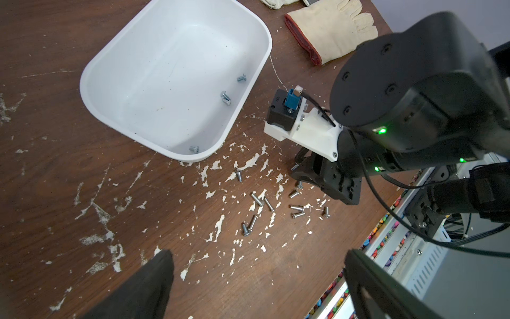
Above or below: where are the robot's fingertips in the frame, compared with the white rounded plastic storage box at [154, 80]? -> Below
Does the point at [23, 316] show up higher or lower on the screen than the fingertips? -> Lower
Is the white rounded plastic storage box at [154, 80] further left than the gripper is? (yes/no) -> Yes
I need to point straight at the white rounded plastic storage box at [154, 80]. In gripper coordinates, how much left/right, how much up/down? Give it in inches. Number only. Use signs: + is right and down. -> [-6.0, -2.5]
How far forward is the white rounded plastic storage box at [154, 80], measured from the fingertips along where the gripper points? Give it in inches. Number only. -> 8.9
